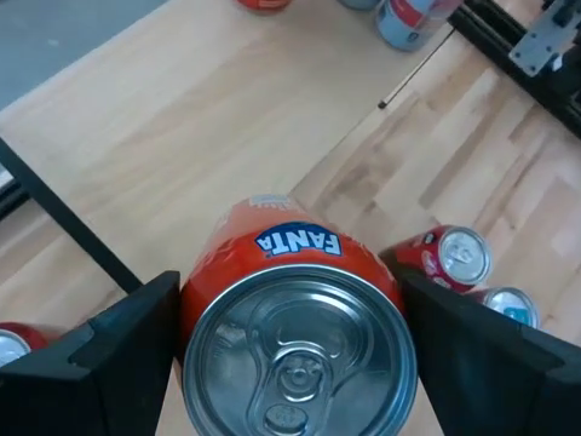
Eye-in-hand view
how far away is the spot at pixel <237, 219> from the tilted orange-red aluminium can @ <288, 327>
About 4.3 cm.

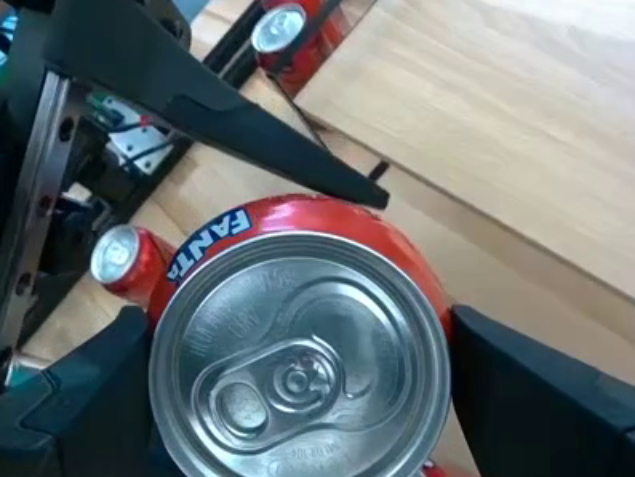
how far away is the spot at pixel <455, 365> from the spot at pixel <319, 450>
About 3.0 cm.

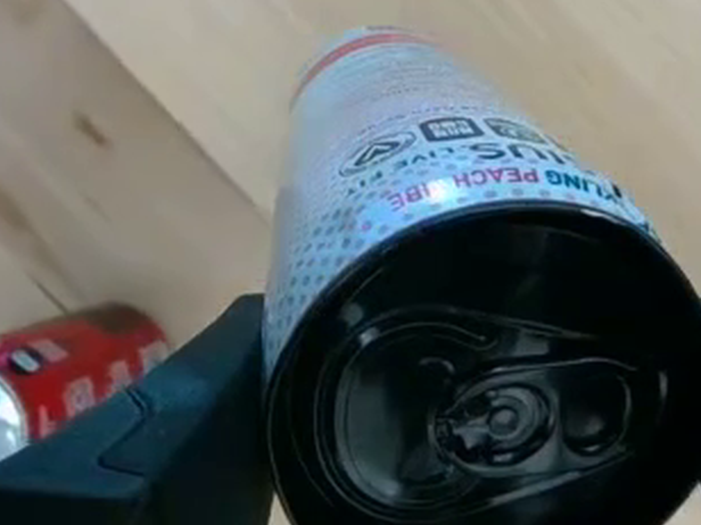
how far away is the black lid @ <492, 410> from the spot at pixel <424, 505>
About 1.4 cm.

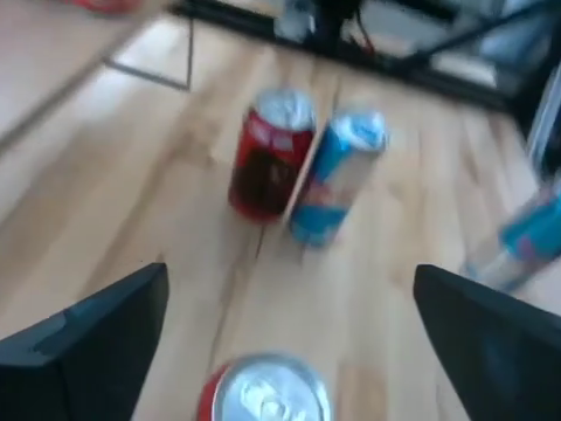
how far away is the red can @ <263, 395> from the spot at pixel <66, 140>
About 36.4 cm.

